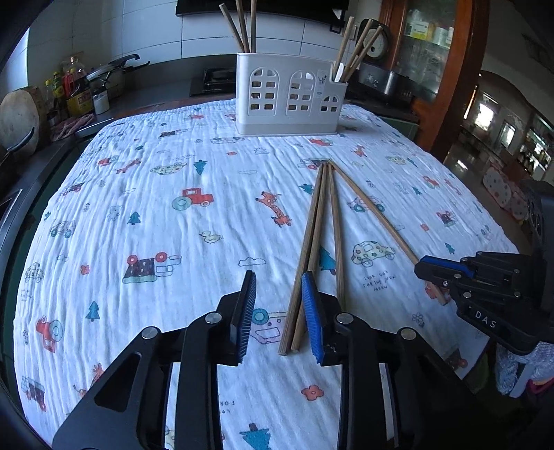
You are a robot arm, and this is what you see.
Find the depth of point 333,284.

~16.5 centimetres

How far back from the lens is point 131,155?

~27.3 centimetres

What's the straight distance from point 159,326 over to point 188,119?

~40.0 centimetres

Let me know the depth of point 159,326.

~12.4 centimetres

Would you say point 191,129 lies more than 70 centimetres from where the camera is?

No

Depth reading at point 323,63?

~26.2 centimetres

